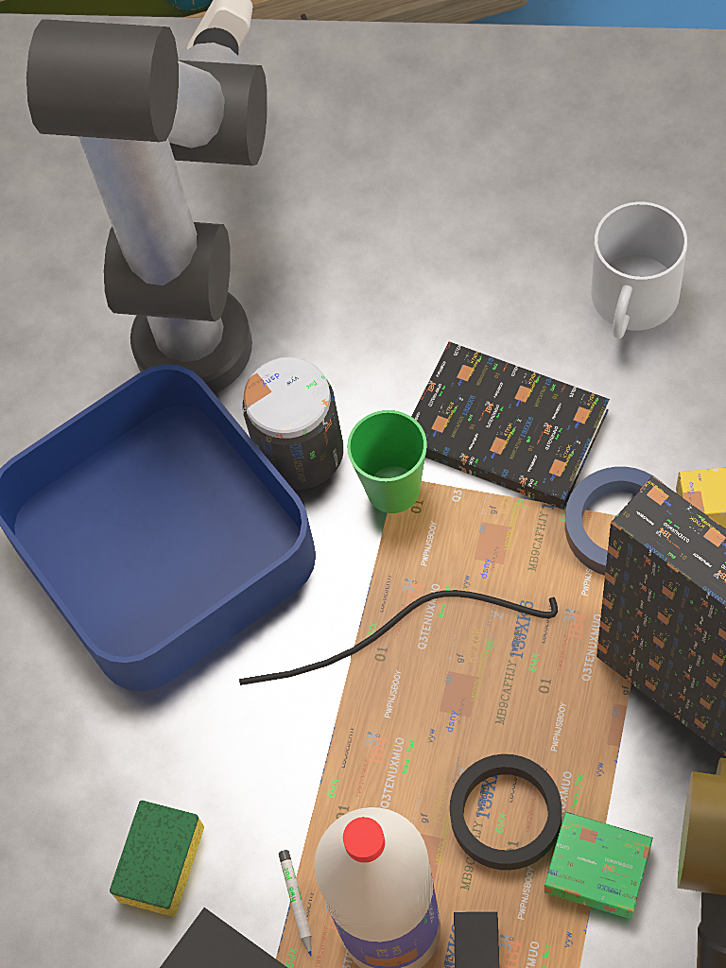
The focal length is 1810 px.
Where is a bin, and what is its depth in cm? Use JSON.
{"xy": [155, 526], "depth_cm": 178.7}
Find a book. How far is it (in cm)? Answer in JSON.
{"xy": [509, 423], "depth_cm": 178.1}
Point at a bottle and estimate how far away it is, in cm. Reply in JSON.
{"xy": [379, 889], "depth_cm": 135.3}
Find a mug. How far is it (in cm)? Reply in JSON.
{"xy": [638, 253], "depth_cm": 187.3}
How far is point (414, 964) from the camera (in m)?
1.56
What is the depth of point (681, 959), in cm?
157.0
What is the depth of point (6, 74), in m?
2.05
